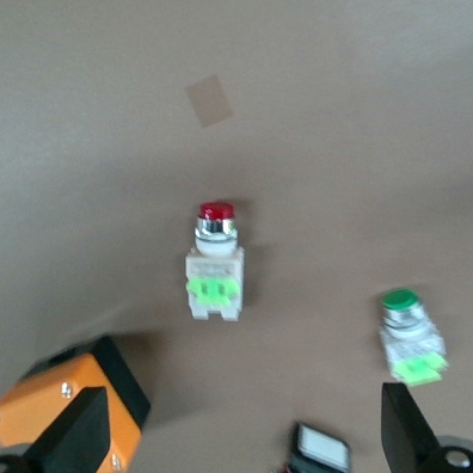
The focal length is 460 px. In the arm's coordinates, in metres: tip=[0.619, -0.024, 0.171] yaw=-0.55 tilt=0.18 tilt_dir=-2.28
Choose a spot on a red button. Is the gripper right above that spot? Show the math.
Red button: pixel (214, 212)
Where the gripper would land: (270, 240)
Offset right in the picture: about -0.036 m
Offset up in the picture: about 0.026 m
Picture right, in the arm's axes = (cos(yaw), sin(yaw)) = (cos(-0.55), sin(-0.55)) = (0.853, -0.523)
Picture up, in the arm's axes = (-sin(yaw), cos(yaw)) = (0.523, 0.853)
Move = offset right * picture right + offset up * picture up = -0.036 * (0.853, -0.523) + 0.026 * (0.523, 0.853) = (-0.017, 0.041) m
Target = tip + move = (0.619, -0.024) + (-0.017, 0.041) = (0.602, 0.017) m
Length of the move = sqrt((-0.017)^2 + 0.041^2) = 0.044 m
Lined up (within 0.02 m)? 0.044 >= 0.02, so no
